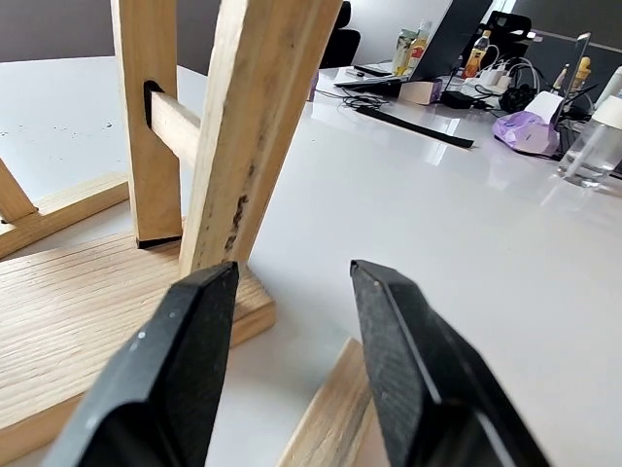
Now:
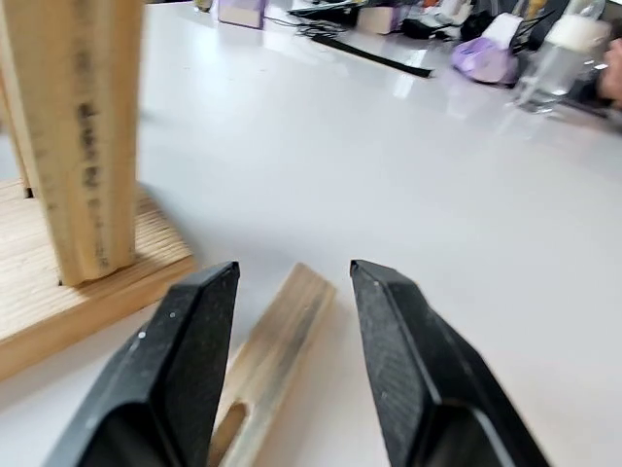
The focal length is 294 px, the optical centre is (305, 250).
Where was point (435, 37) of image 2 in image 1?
[475, 107]
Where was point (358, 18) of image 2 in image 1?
[400, 91]
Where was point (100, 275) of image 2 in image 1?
hidden
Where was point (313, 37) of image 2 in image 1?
[357, 108]
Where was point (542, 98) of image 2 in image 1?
[589, 172]
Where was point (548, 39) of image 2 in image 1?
[593, 118]
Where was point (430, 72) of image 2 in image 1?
[472, 143]
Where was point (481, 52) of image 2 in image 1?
[523, 125]
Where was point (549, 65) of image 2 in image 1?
[595, 142]
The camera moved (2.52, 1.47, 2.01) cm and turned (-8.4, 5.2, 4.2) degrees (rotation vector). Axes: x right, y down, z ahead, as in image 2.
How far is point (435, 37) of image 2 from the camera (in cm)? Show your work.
Same point in image 1: (475, 107)
Lens distortion: small
Corrected for the turn = (475, 107) rotated by (8.4, -5.2, -4.2) degrees = (441, 46)
Disparity in y = 46 - 37 = 9 px, too small to triangulate
Depth ~ 89.6 cm
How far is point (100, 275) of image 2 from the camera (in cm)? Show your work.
Same point in image 1: hidden, so can't triangulate
Depth ~ 15.8 cm
